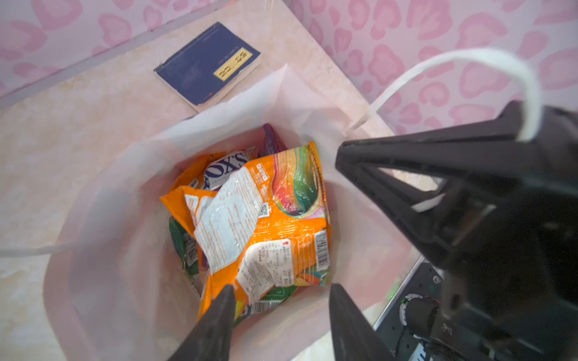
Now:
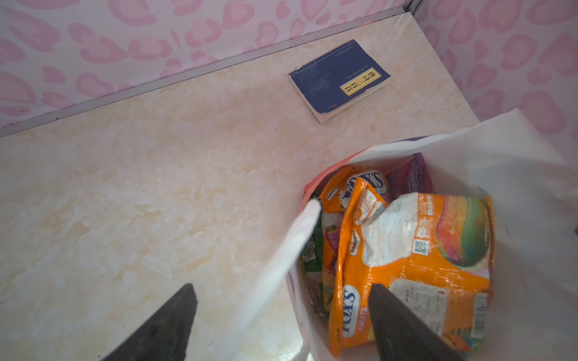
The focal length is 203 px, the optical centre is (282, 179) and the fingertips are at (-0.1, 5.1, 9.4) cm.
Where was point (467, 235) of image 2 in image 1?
[298, 185]
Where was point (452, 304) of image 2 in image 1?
[296, 250]
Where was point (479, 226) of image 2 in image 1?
[307, 173]
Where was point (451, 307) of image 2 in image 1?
[296, 252]
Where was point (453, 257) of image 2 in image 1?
[290, 209]
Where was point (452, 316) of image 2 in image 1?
[299, 260]
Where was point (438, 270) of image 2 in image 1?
[280, 225]
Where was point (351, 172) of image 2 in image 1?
[209, 161]
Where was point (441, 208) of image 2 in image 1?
[273, 168]
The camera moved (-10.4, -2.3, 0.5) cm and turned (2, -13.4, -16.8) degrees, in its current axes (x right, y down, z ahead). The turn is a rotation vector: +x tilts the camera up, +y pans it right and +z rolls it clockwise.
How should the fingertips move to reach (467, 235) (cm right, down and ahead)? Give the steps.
Same point in image 1: (298, 185)
Lens distortion: small
Without the rotation = (298, 185) rotated by (-2, 13.4, 16.8) degrees = (343, 204)
Shift in x = 343 − 467 = -124 px
Pixels from centre = 343 − 282 = 61 px
Depth = (focal length × move right − pixels from centre × move ahead) / shift = (203 × (-10.4) − 61 × 0.5) / (-124) = (-2111.2 − 30.5) / (-124) = -2141.7 / (-124) = 17.3 cm
Right of the camera ≈ 15.9 cm
Down from the camera ≈ 4.5 cm
From the fingertips = (right, down, depth) − fingertips = (15.9, 4.5, 17.3) − (-0.1, 5.1, 9.4) = (16.0, -0.6, 7.9) cm
Between the fingers? no
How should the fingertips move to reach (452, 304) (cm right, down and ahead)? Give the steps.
Same point in image 1: (296, 250)
Lens distortion: small
Without the rotation = (296, 250) rotated by (-2, 13.4, 16.8) degrees = (321, 269)
Shift in x = 321 − 452 = -131 px
Pixels from centre = 321 − 282 = 39 px
Depth = (focal length × move right − pixels from centre × move ahead) / shift = (203 × (-10.4) − 39 × 0.5) / (-131) = (-2111.2 − 19.5) / (-131) = -2130.7 / (-131) = 16.3 cm
Right of the camera ≈ 13.8 cm
Down from the camera ≈ 9.4 cm
From the fingertips = (right, down, depth) − fingertips = (13.8, 9.4, 16.3) − (-0.1, 5.1, 9.4) = (13.9, 4.3, 6.9) cm
Between the fingers? no
